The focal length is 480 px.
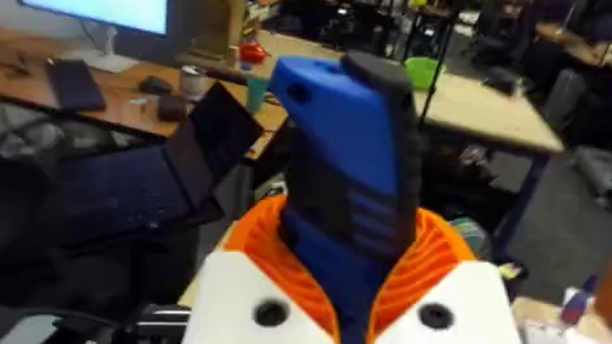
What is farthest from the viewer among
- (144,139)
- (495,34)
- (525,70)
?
(495,34)

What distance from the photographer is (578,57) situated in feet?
14.495

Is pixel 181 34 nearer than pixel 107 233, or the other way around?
pixel 107 233

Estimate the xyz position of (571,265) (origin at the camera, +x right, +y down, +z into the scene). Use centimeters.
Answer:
(151.8, 53.7, 260.7)

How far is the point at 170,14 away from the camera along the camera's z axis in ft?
5.989

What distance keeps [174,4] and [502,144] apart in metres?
1.475

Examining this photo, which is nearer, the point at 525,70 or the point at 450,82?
the point at 450,82

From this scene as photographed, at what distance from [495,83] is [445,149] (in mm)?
525

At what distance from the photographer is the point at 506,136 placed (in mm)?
2066

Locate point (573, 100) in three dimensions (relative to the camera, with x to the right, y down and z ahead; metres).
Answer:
(2.554, -0.684, 4.392)

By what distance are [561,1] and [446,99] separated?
441.9cm

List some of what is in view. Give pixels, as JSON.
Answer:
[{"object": "blue screwdriver", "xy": [339, 156]}]

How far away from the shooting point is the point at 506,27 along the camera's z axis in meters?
6.104

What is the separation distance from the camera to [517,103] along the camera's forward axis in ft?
8.421

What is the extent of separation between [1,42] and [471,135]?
78.46 inches

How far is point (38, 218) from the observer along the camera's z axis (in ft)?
5.410

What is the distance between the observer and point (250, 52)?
231.3cm

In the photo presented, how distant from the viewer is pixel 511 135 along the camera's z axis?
207.4 centimetres
